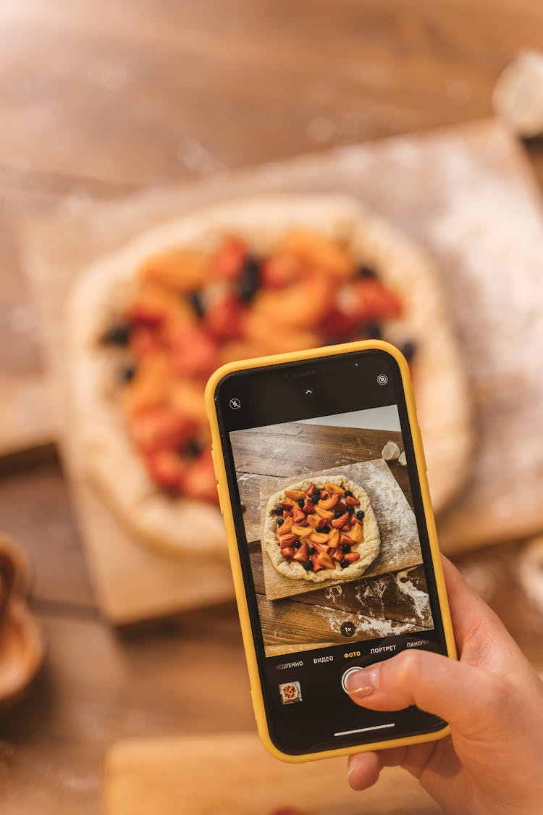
What would you say the width of the fruit galette at pixel (x=231, y=319) is in m? Round it.
Answer:
0.23m
Teleop here, how wide is the smartphone at pixel (x=326, y=539) so I can set the jaws in m? Round it.
Answer:
0.09m
Actual length of the yellow phone case at pixel (x=234, y=542), please. Give it in m. Round it.
Answer:
0.17m
Quick check: width of the yellow phone case at pixel (x=234, y=542) in m? Round it.
Answer:
0.08m
Next: the strawberry slice at pixel (x=159, y=429) or the smartphone at pixel (x=326, y=539), which is closer to the camera?
Answer:
the smartphone
How long does the smartphone at pixel (x=326, y=539) measure from end to end in m? Round it.
Answer:
0.17m
What's the length of the vector from the yellow phone case at pixel (x=234, y=542) to the strawberry slice at pixel (x=159, y=429) in m? Round it.
Answer:
0.21m
